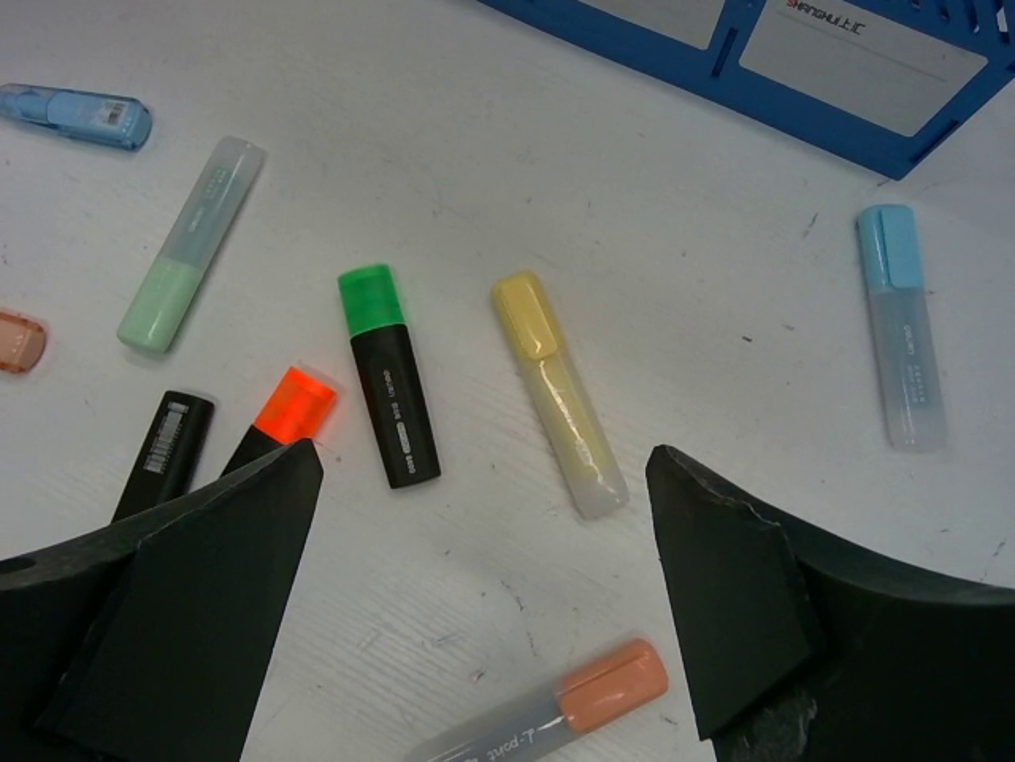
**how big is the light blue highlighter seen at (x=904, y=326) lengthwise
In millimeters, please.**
Approximately 115 millimeters

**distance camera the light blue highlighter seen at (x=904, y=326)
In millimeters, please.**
Approximately 281 millimeters

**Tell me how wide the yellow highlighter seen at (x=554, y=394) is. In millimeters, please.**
Approximately 24 millimeters

